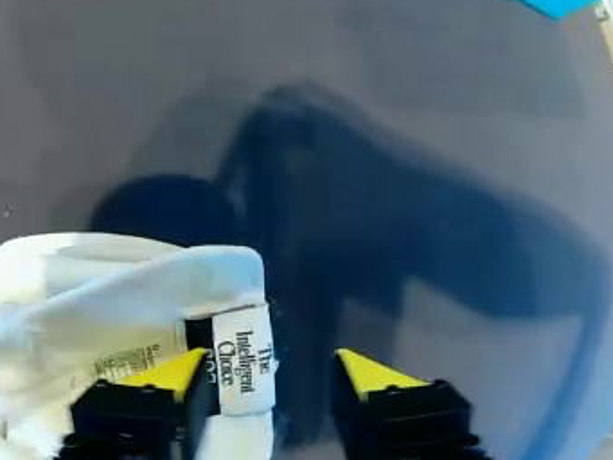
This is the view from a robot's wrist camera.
Along the viewing direction, how far away is the surface at column 398, row 44? (Unit: inches) around 9.0 in
Could you figure out which of the tongue label at column 243, row 354 and the surface at column 288, row 0 is farther away? the surface at column 288, row 0
what depth is the surface at column 522, row 216 at
(Unit: inches) around 11.0 in
